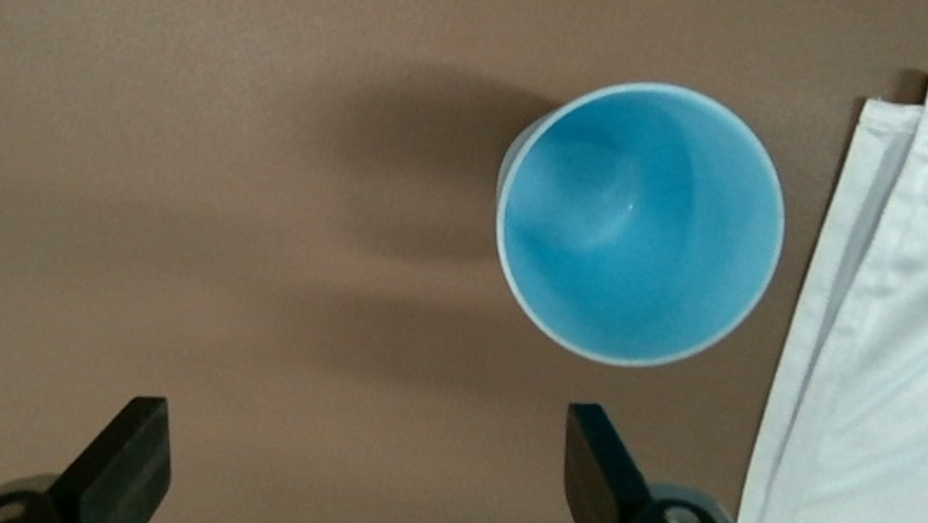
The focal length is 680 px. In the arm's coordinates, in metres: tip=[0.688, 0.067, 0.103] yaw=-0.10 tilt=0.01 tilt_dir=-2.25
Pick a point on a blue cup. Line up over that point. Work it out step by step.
Blue cup: at (640, 195)
Where the gripper would land: (386, 308)
Error right in the image ≈ 0.099 m
Error up in the image ≈ 0.044 m
Image right, in the arm's axes = (cos(yaw), sin(yaw)) = (cos(-0.10), sin(-0.10)) = (0.995, -0.100)
Image up, in the arm's axes = (-sin(yaw), cos(yaw)) = (0.100, 0.995)
Move = error right · image right + error up · image up = 0.099 · (0.995, -0.100) + 0.044 · (0.100, 0.995) = (0.103, 0.034) m
Goal = tip + move = (0.688, 0.067) + (0.103, 0.034) = (0.791, 0.101) m
Length of the move = √(0.103² + 0.034²) = 0.108 m
Lined up before the move (within 0.02 m)? 0.108 ≥ 0.02, so no
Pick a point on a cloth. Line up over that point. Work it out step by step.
Cloth: at (862, 432)
Where the gripper would land: (386, 308)
Error right in the image ≈ 0.192 m
Error up in the image ≈ -0.055 m
Image right, in the arm's axes = (cos(yaw), sin(yaw)) = (cos(-0.10), sin(-0.10)) = (0.995, -0.100)
Image up, in the arm's axes = (-sin(yaw), cos(yaw)) = (0.100, 0.995)
Move = error right · image right + error up · image up = 0.192 · (0.995, -0.100) + (-0.055) · (0.100, 0.995) = (0.186, -0.074) m
Goal = tip + move = (0.688, 0.067) + (0.186, -0.074) = (0.874, -0.007) m
Length of the move = √(0.186² + (-0.074)²) = 0.200 m
Lined up before the move (within 0.02 m)? 0.200 ≥ 0.02, so no
